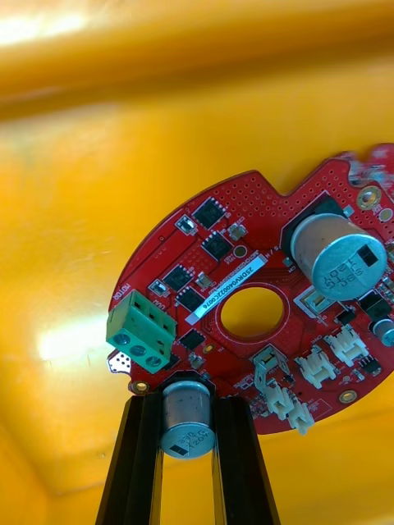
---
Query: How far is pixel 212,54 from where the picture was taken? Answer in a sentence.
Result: From where the picture was taken, pixel 212,54 is about 13.1cm away.
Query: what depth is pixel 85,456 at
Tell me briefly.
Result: In this image, the depth of pixel 85,456 is roughly 23.3cm.
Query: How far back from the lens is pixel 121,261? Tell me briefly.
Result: Pixel 121,261 lies at roughly 16.7cm from the camera.
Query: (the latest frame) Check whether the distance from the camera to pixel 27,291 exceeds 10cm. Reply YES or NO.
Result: YES
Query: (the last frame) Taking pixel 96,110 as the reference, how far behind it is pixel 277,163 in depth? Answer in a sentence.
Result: Along the optical axis, pixel 277,163 is offset behind pixel 96,110 by 2.1cm.
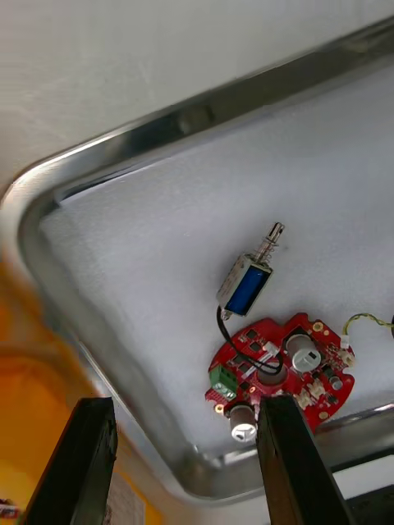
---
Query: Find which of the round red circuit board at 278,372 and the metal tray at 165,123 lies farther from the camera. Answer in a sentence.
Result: Of the round red circuit board at 278,372 and the metal tray at 165,123, the more distant from the viewpoint is the round red circuit board.
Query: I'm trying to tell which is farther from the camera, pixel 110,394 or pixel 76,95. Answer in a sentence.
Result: Of the pair pixel 110,394 and pixel 76,95, the one farther out is pixel 110,394.
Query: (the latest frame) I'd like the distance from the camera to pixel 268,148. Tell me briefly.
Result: The picture puts pixel 268,148 at a depth of 15.1cm.
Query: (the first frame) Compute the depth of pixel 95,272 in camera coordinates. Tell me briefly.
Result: Along the camera's viewing axis, pixel 95,272 is 16.7cm out.
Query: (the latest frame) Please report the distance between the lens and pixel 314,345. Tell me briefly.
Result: The depth of pixel 314,345 is 18.3cm.
